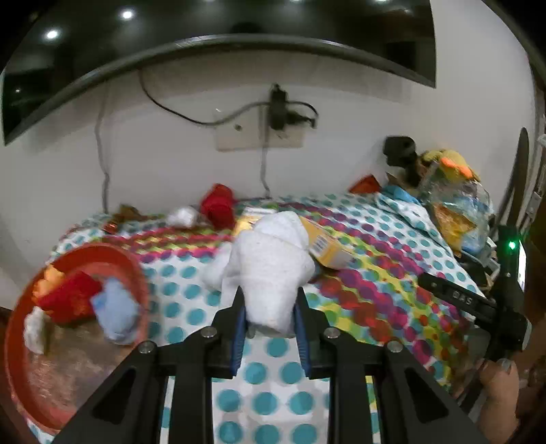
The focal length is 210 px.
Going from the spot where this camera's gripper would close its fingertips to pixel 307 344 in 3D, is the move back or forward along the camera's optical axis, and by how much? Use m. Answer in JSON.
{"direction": "back", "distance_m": 0.060}

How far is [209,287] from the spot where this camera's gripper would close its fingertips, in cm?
16.7

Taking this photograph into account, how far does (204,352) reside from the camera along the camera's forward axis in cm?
6.4

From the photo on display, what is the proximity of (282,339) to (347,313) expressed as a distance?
88 millimetres

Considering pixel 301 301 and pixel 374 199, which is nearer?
pixel 301 301

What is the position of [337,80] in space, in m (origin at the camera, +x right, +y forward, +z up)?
(0.140, 0.327, 0.318)

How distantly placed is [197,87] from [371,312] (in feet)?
1.502

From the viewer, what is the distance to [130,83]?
0.252 m

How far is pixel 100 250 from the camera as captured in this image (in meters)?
0.280

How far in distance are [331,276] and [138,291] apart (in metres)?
0.278

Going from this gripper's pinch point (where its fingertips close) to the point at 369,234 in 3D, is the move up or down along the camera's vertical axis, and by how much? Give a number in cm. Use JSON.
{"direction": "up", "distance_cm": 3.7}

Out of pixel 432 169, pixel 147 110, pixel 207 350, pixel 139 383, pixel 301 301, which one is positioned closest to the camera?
pixel 139 383

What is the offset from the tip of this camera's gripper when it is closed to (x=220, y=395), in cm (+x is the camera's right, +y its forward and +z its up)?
(-4.7, 2.8, -12.2)

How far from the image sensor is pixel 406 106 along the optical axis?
370mm

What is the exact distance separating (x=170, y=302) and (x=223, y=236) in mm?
151

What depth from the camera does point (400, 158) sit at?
0.407 m

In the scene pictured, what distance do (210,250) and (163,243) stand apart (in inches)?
3.81

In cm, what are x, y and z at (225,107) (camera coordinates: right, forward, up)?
(-8.3, 33.3, 23.9)

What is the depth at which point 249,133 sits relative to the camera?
0.370 metres

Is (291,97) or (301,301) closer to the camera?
(301,301)

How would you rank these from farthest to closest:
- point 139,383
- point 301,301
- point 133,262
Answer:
1. point 133,262
2. point 301,301
3. point 139,383

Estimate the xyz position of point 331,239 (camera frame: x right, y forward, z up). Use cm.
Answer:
(8.2, 26.8, -0.5)

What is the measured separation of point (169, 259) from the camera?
0.312 m

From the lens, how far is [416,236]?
1.167 feet

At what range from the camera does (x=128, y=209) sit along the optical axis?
0.401 m

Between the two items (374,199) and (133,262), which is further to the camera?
(374,199)

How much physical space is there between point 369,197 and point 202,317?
46.1cm
